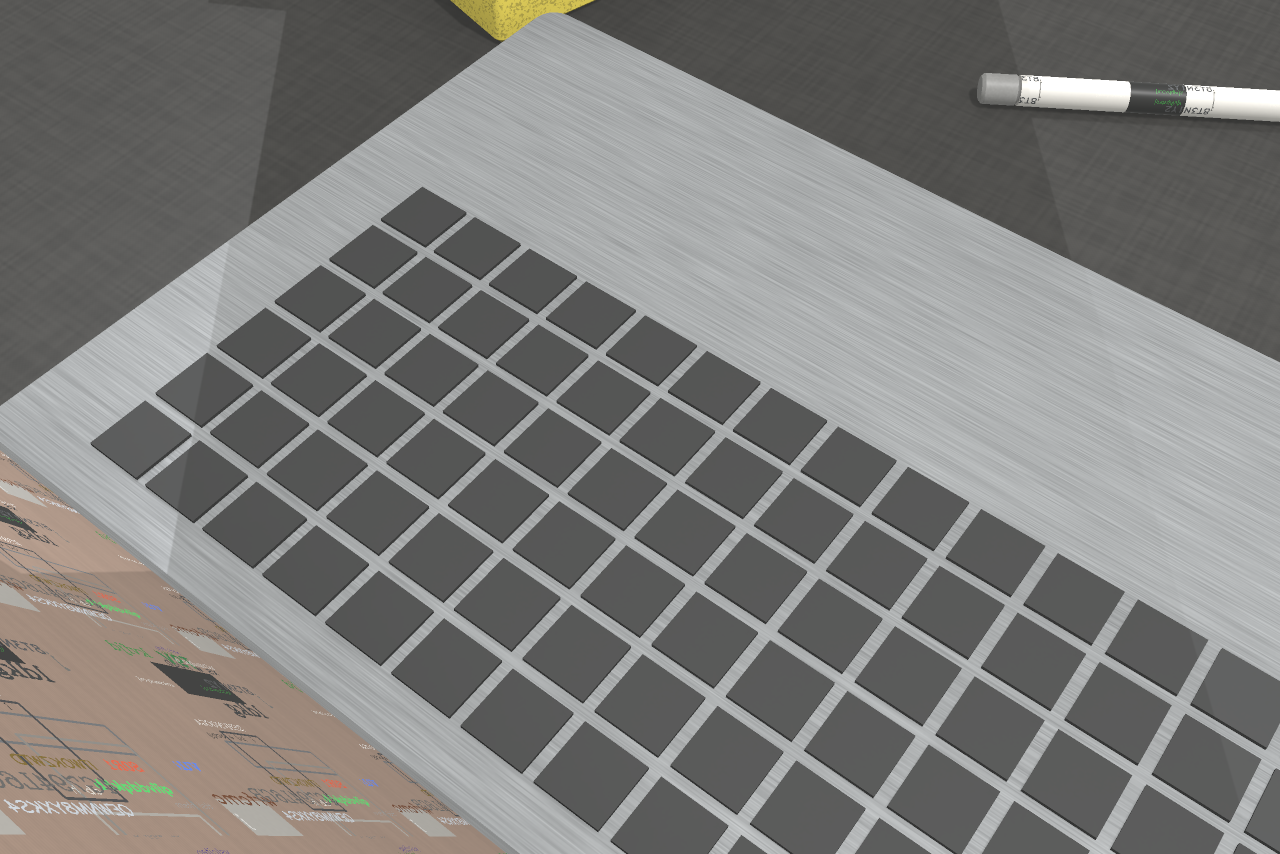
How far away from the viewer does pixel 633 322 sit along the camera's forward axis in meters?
0.33

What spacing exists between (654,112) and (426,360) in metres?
0.11

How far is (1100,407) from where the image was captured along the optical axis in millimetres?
320

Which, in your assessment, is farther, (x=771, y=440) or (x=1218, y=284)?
(x=1218, y=284)

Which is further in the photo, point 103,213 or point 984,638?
point 103,213

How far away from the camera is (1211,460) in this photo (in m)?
0.31

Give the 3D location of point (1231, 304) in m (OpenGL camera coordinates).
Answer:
(0.159, 0.033, -0.358)

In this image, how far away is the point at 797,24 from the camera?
1.414 feet

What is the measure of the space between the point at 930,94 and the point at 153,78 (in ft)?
0.78

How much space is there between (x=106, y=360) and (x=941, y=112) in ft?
0.82

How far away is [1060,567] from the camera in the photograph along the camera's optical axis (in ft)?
0.95

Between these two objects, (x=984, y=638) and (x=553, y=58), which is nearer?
(x=984, y=638)

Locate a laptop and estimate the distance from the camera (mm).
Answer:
[638, 515], 298 mm

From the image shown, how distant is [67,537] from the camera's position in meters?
0.26

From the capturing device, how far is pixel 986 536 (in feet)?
0.97

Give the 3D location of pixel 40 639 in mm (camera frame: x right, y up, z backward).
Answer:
(-84, -30, -186)

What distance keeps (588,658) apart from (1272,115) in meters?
0.28

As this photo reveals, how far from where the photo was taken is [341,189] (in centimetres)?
36.1
